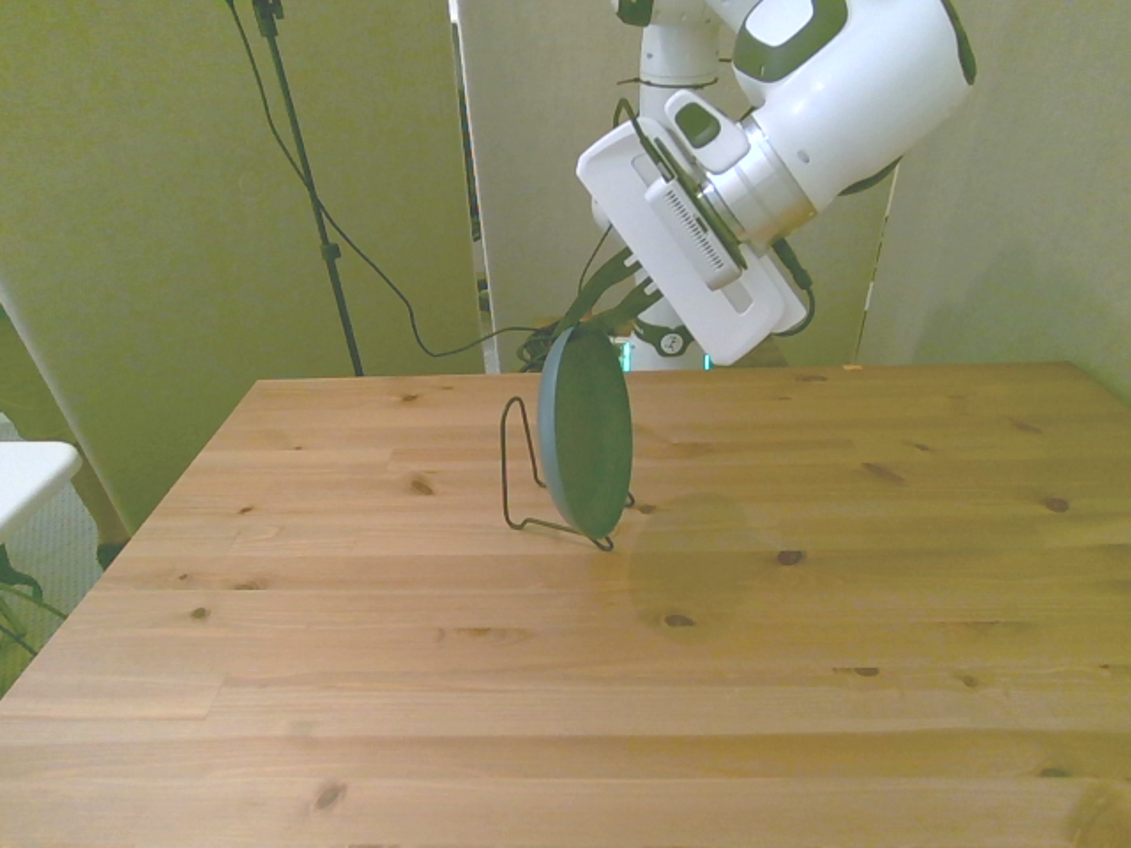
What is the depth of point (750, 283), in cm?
52.3
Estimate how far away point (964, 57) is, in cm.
43.0
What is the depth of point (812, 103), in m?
0.455
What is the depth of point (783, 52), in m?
0.477
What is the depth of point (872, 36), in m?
0.439
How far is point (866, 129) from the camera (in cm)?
44.8
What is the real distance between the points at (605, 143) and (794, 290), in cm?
18.0
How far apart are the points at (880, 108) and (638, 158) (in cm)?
16.6
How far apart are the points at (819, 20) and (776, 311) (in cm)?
19.5
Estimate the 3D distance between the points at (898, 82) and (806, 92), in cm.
5.5
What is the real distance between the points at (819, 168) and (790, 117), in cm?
3.9
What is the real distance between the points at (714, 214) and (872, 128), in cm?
11.3
